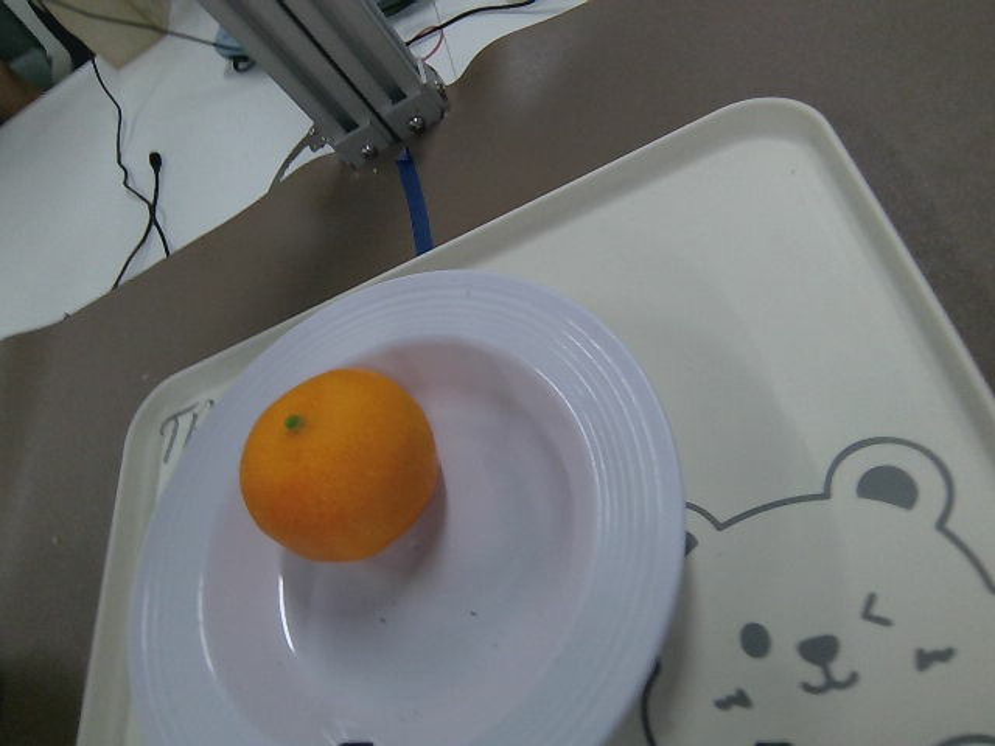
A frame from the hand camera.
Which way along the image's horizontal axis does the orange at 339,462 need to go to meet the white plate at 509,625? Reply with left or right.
right
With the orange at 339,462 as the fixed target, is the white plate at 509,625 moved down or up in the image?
up
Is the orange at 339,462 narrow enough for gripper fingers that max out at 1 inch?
no
